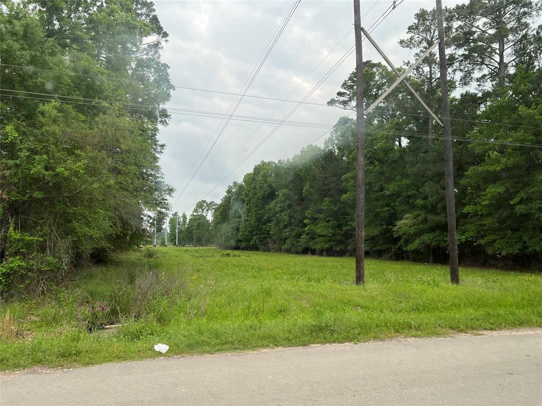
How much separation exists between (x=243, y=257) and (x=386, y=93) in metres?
30.1

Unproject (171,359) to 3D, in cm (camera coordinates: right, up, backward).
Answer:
(-150, -235, -537)

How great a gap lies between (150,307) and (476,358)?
7.01 meters

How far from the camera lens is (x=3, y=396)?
13.1 feet

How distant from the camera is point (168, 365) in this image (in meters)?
5.10

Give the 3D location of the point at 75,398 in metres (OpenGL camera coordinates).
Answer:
(-2.17, -2.17, -3.97)

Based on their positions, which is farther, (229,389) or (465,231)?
(465,231)

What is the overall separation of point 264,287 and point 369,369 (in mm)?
7550

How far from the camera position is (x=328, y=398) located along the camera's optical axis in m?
3.96

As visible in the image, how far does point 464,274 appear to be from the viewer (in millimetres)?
20031

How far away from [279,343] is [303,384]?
181 centimetres

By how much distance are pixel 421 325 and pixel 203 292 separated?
21.7ft

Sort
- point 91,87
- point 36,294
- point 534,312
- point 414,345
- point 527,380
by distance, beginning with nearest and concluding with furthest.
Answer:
point 527,380, point 414,345, point 534,312, point 36,294, point 91,87

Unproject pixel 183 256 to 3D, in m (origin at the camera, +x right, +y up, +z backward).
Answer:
(-10.52, -6.43, -43.25)

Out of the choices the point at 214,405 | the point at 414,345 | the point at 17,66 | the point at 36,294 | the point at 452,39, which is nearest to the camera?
the point at 214,405

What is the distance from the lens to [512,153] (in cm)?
2289

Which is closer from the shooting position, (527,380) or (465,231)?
(527,380)

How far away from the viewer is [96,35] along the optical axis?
62.8 feet

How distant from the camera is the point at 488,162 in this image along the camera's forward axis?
24.0 m

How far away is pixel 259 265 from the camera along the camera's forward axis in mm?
25969

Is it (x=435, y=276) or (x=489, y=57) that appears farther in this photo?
(x=489, y=57)

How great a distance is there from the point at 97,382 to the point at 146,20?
91.4 ft

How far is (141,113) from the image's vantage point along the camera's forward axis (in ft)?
77.2
